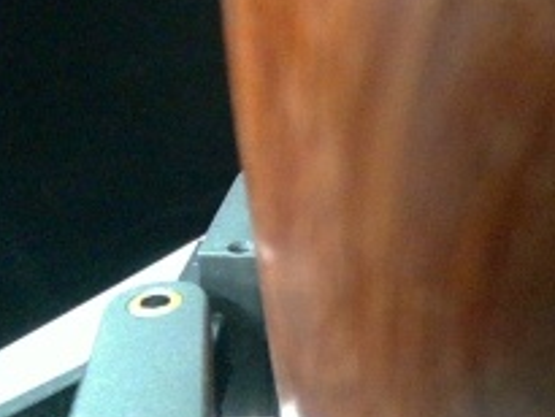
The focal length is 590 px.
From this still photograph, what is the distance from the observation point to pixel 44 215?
1.276 m

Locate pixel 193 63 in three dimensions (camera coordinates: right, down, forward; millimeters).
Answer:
(-169, -302, 1274)

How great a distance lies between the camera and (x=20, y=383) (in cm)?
48.9

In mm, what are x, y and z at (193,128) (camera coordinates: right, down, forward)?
(-175, -173, 1324)

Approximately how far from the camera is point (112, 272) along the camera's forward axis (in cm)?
138.1

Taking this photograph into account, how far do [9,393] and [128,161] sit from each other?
0.856 metres

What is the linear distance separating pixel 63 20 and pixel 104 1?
8.0 cm

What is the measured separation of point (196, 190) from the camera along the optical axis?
1.377 metres

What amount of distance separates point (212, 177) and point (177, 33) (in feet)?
1.055

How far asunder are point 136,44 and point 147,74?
0.061 metres

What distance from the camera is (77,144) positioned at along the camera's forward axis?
1.244m

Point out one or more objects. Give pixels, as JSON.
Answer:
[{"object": "brush", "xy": [448, 193]}]

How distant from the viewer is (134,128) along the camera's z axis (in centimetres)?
127.4

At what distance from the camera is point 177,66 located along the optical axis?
4.141ft

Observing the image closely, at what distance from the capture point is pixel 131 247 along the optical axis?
1.373m
